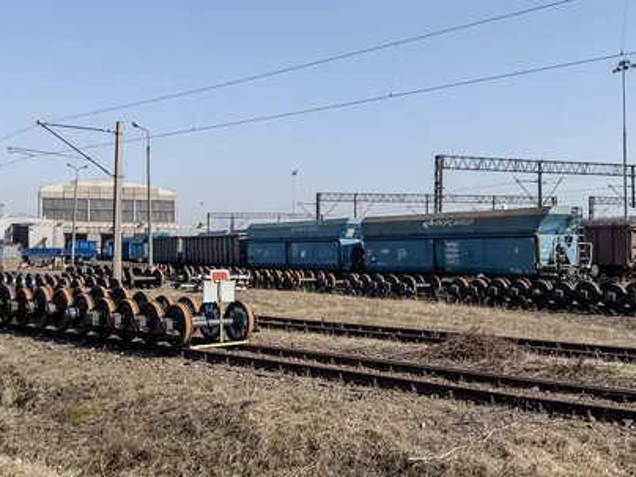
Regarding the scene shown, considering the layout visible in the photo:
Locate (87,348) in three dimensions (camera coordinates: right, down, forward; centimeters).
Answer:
(-456, 218, 1540)

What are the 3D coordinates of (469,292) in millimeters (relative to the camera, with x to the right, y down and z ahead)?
(5307, 1884, 27698)

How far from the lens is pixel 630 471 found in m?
7.07

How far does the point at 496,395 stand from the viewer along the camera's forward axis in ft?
32.8

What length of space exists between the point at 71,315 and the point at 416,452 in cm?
1069

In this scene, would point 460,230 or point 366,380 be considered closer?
point 366,380

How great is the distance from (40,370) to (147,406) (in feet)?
11.8

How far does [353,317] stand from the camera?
22.7 m

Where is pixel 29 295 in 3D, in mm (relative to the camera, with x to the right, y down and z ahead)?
(-6847, 1345, 18503)

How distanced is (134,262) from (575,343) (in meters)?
44.3

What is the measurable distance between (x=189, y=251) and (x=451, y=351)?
37.8 metres

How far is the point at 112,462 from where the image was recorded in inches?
355

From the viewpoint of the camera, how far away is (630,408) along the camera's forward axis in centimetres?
942

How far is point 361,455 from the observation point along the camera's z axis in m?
7.87

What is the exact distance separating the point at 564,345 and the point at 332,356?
4612mm

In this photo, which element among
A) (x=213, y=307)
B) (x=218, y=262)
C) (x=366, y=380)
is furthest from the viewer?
(x=218, y=262)

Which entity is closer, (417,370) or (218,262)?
(417,370)

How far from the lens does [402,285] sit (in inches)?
1248

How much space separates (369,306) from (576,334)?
29.4ft

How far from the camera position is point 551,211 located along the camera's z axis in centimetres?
2837

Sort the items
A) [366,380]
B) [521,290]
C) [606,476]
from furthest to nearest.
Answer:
[521,290], [366,380], [606,476]

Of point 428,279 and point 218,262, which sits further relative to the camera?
point 218,262

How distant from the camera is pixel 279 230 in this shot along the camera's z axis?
139ft
